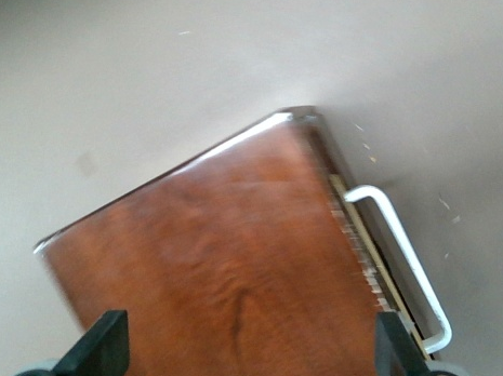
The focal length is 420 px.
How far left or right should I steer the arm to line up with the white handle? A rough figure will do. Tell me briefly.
For the white handle: 15 centimetres right.
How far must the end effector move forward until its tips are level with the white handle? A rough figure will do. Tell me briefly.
About 20 centimetres, forward only.
